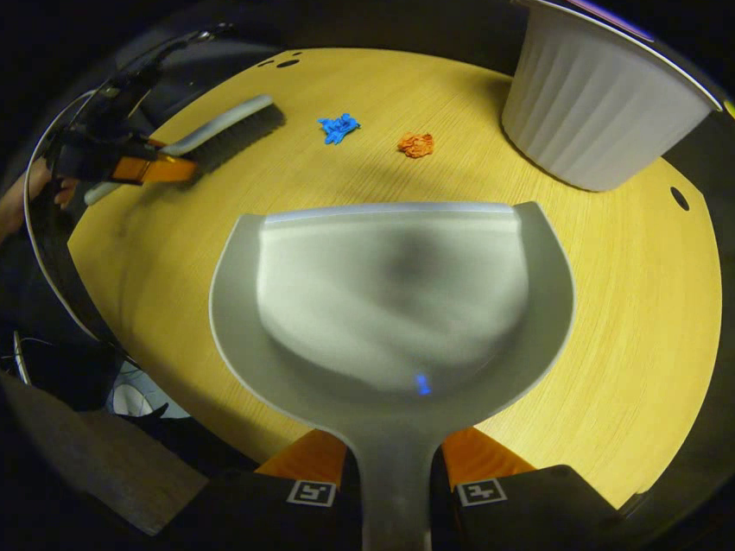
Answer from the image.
camera proximity point x=444, y=464 vs point x=363, y=93 ... point x=444, y=464
point x=444, y=464 to point x=284, y=93 dist (inches) ... 22.4
farthest of point x=472, y=368 and point x=284, y=93 ... point x=284, y=93
point-to-point distance point x=363, y=93–point x=515, y=421 (inches) ... 19.8
true distance point x=472, y=368 to point x=575, y=445 (inches) ... 6.5
point x=575, y=445 range from camera (inches) ... 5.9
shallower of point x=515, y=421 and point x=224, y=150 ... point x=515, y=421
